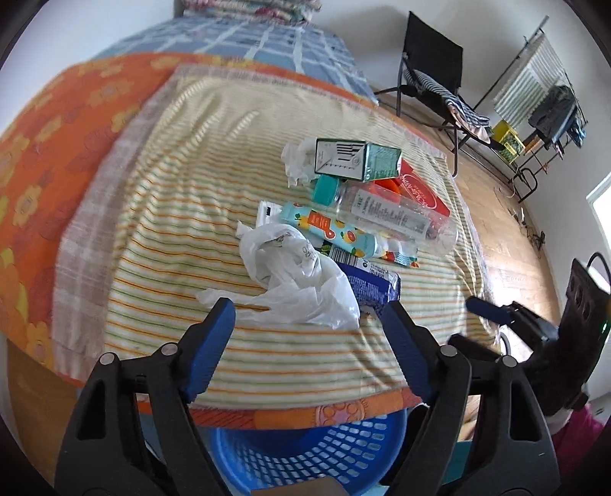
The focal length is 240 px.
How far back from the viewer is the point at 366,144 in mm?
207

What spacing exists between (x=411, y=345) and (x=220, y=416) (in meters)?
0.164

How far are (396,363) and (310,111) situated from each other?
1.280 feet

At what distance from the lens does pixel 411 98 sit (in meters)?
1.583

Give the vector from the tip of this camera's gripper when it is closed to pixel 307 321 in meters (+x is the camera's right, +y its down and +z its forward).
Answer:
(0.001, 0.022, 0.029)

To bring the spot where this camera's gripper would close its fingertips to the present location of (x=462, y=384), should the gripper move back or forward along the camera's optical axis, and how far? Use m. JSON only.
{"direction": "back", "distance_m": 0.079}

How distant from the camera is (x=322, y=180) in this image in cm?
23.8

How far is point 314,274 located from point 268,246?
0.039 metres

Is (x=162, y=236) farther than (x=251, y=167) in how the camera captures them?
No

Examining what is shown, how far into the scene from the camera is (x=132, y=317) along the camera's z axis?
0.146 m

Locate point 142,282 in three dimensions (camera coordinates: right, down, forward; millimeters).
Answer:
(-137, 35, 160)

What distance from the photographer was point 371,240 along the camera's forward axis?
23.8 centimetres

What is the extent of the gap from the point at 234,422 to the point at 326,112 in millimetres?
455

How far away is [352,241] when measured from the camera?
9.27 inches

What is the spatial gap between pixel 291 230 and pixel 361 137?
28.7cm

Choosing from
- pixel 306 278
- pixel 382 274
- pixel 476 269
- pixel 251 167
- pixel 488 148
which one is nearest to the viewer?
pixel 306 278

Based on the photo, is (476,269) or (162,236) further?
(476,269)

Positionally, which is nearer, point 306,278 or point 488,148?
point 306,278

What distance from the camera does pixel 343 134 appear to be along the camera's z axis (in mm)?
358

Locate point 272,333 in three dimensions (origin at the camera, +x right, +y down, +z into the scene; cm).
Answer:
(-2.9, 7.9, 18.8)

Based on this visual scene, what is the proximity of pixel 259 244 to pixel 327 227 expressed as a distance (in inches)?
3.23

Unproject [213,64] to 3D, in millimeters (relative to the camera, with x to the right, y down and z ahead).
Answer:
(-201, -382, 375)

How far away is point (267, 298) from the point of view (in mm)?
165

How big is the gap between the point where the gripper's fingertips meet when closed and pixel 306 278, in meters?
0.036

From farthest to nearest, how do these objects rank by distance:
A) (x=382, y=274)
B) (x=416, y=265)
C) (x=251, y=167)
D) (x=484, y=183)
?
(x=484, y=183) → (x=416, y=265) → (x=251, y=167) → (x=382, y=274)

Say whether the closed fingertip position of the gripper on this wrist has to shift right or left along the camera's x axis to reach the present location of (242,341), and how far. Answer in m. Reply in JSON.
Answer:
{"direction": "left", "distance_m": 0.052}

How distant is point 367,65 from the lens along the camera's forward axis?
1.396m
